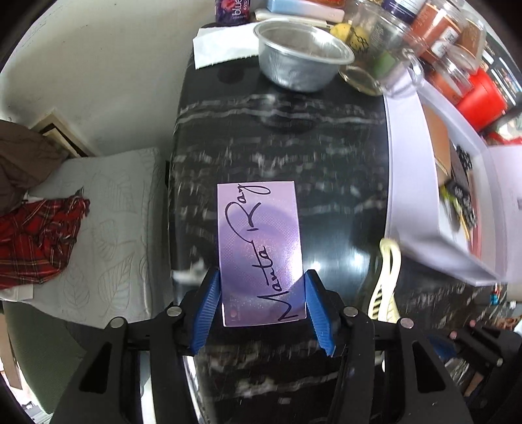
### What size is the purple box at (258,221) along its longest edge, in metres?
roughly 0.086 m

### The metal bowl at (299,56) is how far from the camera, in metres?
roughly 0.114 m

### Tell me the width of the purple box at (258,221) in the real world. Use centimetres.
roughly 4.9 cm

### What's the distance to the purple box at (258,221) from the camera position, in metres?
roughly 0.119 m

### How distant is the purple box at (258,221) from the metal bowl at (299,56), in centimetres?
roughly 13.2 cm

